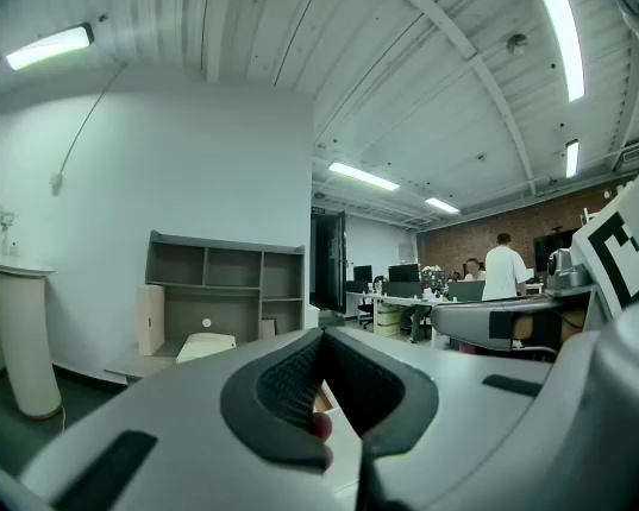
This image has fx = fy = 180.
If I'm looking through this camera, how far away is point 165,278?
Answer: about 0.84 m
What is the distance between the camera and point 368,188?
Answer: about 3.37 m
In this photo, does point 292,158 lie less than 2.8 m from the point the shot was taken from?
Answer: yes
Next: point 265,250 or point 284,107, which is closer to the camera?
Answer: point 265,250
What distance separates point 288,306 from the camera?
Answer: about 1.17 m
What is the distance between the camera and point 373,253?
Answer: about 4.62 m
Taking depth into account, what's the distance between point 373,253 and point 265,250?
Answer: about 3.99 m
